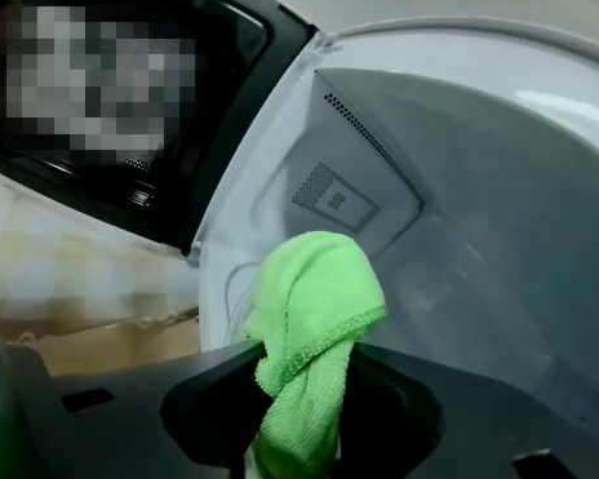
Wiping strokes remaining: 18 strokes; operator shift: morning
1. closer one? point (177, 264) / the green cloth @ (311, 309)
Reply in plain English.
Of point (177, 264) and the green cloth @ (311, 309), the one in front from the camera's view is the green cloth @ (311, 309).
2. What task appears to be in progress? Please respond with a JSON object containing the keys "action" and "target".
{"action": "wiping with a cloth", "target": "microwave interior"}
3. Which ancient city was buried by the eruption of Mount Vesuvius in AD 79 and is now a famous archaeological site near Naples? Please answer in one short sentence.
The city was Pompeii.
4. how far away is point (177, 264) from the green cloth @ (311, 309)
No need to be exact. Reply in plain English.
The distance from the green cloth @ (311, 309) to point (177, 264) is 18 cm.
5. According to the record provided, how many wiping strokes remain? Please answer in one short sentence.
There are 18 strokes remaining.
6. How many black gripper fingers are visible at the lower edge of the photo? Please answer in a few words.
Two gripper fingers
7. If I'm looking through this camera, how far away is point (200, 149)? No need to be exact. Reply in plain English.
The range from the camera to point (200, 149) is 15 cm.
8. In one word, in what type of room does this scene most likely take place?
Kitchen
